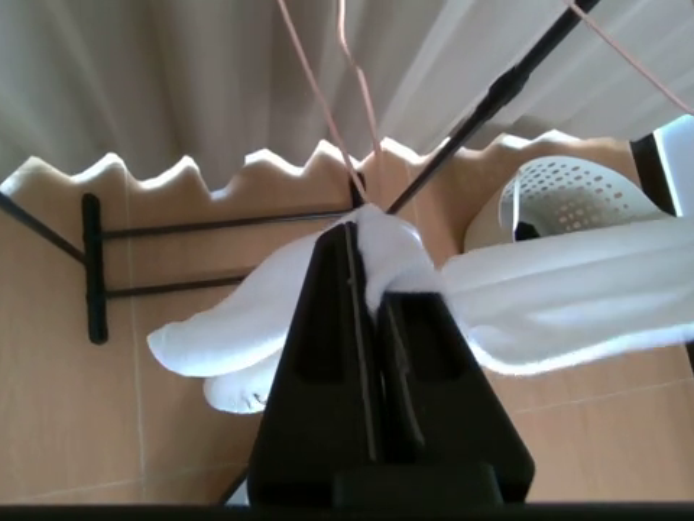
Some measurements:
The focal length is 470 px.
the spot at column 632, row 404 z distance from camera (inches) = 57.7
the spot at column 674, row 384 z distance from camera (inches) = 59.5
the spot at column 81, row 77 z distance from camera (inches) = 33.8
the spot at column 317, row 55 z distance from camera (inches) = 35.8
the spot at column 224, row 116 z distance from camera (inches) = 39.5
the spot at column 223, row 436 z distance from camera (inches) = 47.3
